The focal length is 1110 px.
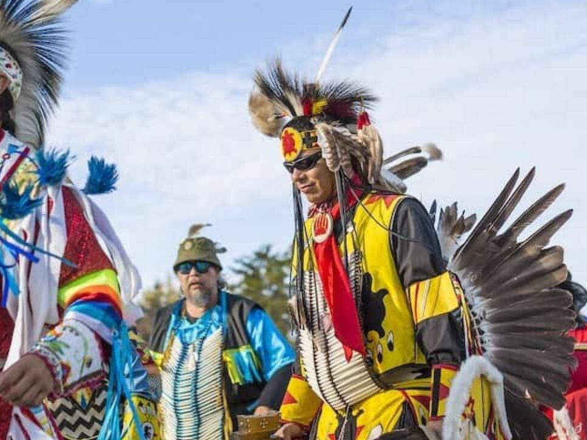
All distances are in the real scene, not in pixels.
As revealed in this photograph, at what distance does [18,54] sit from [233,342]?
3722mm

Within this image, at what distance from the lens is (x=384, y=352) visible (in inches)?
143

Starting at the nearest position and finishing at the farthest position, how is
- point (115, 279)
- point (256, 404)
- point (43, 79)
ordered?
point (115, 279), point (43, 79), point (256, 404)

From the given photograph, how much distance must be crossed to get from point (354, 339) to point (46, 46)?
4.41 feet

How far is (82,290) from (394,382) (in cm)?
128

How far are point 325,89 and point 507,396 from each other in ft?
4.15

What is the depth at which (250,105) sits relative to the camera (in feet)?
13.9

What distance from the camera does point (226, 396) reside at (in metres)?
6.57

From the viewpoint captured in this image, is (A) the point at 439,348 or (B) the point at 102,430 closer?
(B) the point at 102,430

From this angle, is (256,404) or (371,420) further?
(256,404)

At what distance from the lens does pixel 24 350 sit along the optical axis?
107 inches

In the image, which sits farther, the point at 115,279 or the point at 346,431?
the point at 346,431

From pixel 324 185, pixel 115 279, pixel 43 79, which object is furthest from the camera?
pixel 324 185

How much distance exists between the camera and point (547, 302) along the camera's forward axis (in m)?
3.92

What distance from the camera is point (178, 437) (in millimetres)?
6557

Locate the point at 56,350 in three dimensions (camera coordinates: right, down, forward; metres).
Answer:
(-0.55, 0.30, 2.54)

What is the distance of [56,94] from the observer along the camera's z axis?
3351mm

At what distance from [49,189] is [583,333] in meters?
4.46

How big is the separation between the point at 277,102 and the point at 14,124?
3.86ft

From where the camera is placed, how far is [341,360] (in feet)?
12.1

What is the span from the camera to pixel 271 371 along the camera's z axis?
658cm

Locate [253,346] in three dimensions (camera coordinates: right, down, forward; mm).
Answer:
(-243, 763, 6644)

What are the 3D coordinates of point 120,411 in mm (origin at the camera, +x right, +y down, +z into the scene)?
(-456, 504, 2901)
